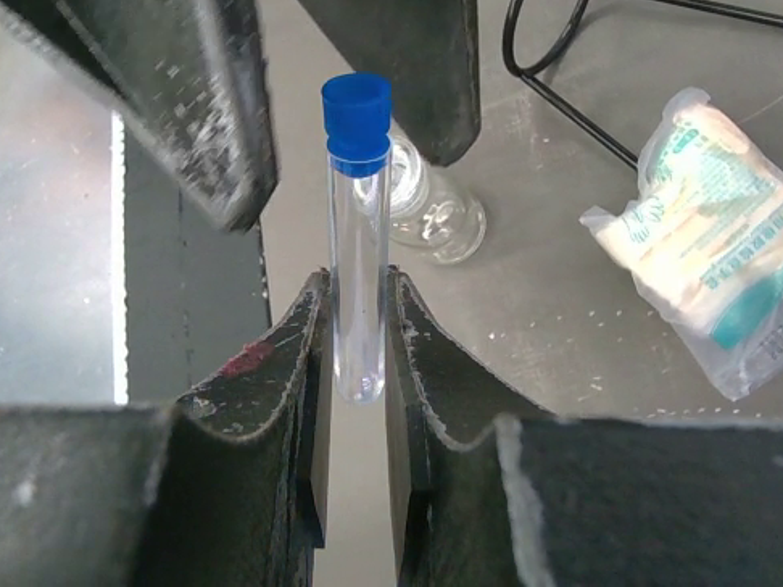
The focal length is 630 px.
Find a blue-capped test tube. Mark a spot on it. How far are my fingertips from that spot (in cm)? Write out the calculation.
Where the fingertips would meet: pixel (362, 291), depth: about 14.9 cm
Blue-capped test tube: pixel (355, 99), depth: about 11.2 cm
Forward = object depth - fingertip depth = 11.2 - 14.9 = -3.7 cm
Right of the fingertips: about 0.0 cm
Down from the fingertips: about -3.9 cm
Straight-line distance = sqrt(forward^2 + right^2 + down^2) = sqrt((-3.7)^2 + 0.0^2 + (-3.9)^2) = 5.4 cm
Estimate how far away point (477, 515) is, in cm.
4.3
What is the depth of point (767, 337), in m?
0.269
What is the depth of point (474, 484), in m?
0.043
